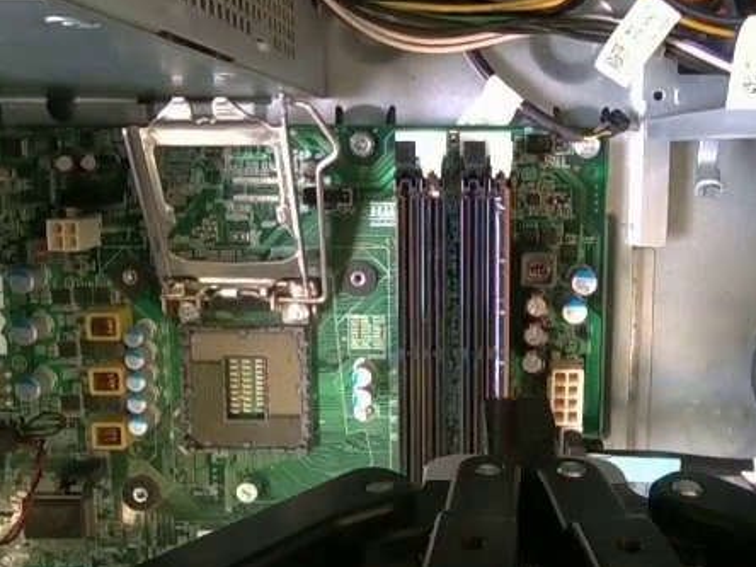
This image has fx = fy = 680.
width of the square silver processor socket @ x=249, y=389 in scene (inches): 1.6
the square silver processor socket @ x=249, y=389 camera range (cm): 22.3
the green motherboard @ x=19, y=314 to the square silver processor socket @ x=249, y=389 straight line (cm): 8.0
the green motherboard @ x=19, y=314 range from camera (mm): 220
